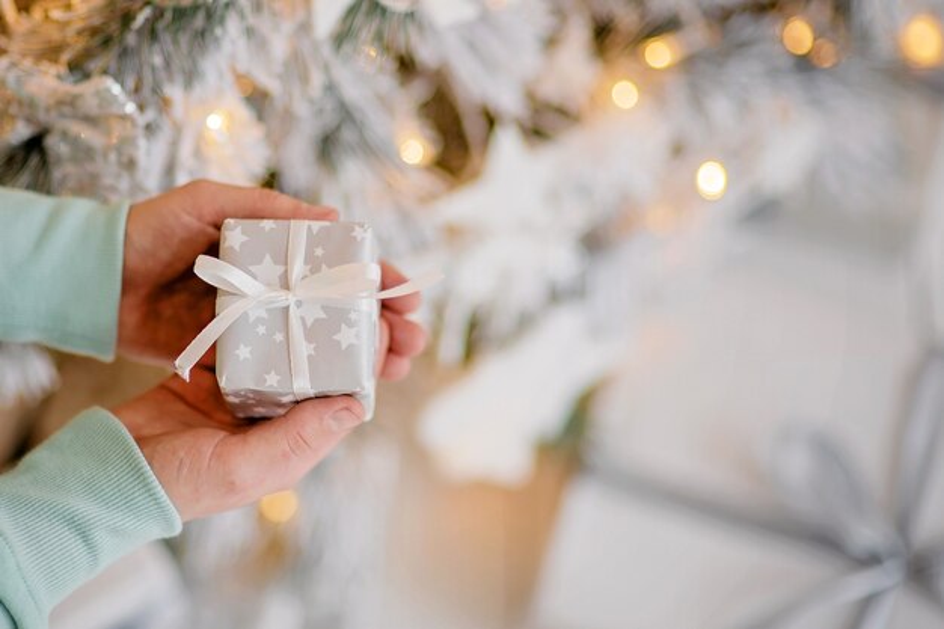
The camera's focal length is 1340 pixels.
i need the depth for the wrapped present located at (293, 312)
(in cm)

I'd estimate 52.8 centimetres.

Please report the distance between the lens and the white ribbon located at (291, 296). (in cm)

The camera is 52.9 centimetres from the white ribbon located at (291, 296).

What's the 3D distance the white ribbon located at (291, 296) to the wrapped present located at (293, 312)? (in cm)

About 0.7 centimetres, straight-line.

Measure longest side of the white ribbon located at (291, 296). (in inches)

Somewhere around 4.3 inches.

